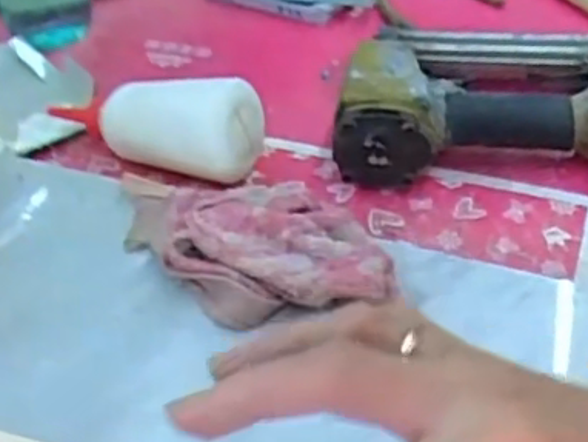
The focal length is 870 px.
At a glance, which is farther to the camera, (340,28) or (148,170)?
(340,28)

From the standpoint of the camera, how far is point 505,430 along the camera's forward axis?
246mm

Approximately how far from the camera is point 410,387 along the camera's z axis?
255 millimetres

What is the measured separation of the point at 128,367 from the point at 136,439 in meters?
0.042

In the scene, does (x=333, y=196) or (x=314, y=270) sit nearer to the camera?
(x=314, y=270)

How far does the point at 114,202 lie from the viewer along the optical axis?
0.533 m

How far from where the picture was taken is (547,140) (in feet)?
1.797

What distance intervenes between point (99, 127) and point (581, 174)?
12.74 inches

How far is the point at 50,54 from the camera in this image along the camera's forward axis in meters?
0.713

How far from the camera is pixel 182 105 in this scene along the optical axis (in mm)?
552

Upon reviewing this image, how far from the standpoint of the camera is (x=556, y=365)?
448 millimetres

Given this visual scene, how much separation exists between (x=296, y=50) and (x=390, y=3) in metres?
0.114

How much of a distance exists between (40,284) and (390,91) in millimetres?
233

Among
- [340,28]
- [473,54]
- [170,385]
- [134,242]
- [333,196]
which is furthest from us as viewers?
[340,28]

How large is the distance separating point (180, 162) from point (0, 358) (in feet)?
0.566

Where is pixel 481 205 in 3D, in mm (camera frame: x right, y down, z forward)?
(116, -10, 540)

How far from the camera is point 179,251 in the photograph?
46.4 cm

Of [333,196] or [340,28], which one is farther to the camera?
[340,28]

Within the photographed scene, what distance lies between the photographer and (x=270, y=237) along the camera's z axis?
461 millimetres

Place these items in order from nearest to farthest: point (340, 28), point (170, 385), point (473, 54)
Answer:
point (170, 385), point (473, 54), point (340, 28)

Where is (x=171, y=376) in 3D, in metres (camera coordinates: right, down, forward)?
(-0.060, 0.077, 0.435)

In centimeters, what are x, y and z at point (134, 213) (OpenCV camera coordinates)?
(-9.4, -0.5, 51.7)

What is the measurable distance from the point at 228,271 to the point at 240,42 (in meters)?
0.302
